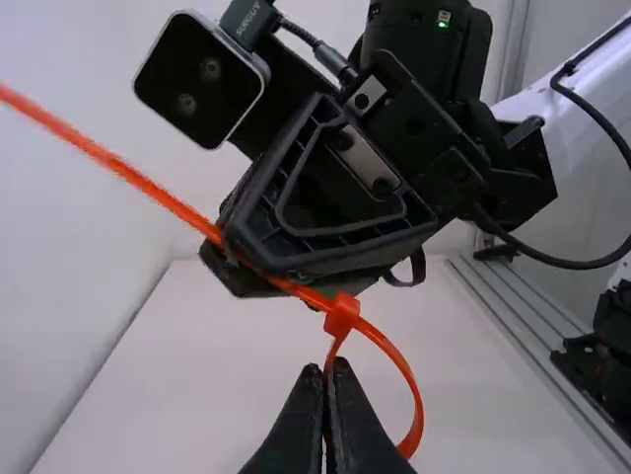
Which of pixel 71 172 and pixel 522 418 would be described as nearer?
pixel 522 418

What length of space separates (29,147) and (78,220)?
0.432ft

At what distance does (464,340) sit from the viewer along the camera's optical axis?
66.4 cm

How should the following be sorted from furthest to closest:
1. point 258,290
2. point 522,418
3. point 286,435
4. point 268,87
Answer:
point 522,418 → point 268,87 → point 258,290 → point 286,435

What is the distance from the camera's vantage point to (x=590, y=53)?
28.1 cm

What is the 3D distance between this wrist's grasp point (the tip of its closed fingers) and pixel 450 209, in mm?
86

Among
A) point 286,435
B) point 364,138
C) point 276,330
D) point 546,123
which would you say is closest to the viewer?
point 286,435

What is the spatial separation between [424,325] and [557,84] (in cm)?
51.6

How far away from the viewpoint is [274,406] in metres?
0.526

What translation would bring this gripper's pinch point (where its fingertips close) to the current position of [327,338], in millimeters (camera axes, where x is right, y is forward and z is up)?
(6, 575, -135)

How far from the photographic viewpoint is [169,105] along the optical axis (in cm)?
16.0

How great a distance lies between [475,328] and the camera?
0.696 m

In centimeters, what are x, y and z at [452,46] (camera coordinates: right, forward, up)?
(6.9, 20.5, 10.4)

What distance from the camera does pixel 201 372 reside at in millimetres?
588

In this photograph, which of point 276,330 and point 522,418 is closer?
point 522,418

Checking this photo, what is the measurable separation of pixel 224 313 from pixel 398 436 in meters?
0.405

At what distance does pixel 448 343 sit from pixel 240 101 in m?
0.603

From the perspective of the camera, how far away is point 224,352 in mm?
635

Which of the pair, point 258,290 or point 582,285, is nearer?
point 258,290

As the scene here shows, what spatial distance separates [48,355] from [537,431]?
2.100 ft

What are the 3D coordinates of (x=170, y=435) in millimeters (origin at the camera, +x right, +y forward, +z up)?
(-194, 480, -245)

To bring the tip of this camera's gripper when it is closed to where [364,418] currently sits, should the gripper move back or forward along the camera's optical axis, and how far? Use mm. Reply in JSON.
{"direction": "back", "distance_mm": 30}

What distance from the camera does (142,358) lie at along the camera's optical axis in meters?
0.619

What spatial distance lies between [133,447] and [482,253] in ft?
2.541

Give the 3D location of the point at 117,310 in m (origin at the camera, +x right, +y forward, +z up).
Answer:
(-0.370, 0.686, -0.125)

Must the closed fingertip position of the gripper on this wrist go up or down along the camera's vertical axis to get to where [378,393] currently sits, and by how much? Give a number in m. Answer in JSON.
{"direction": "down", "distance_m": 0.183}

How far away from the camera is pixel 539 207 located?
240 mm
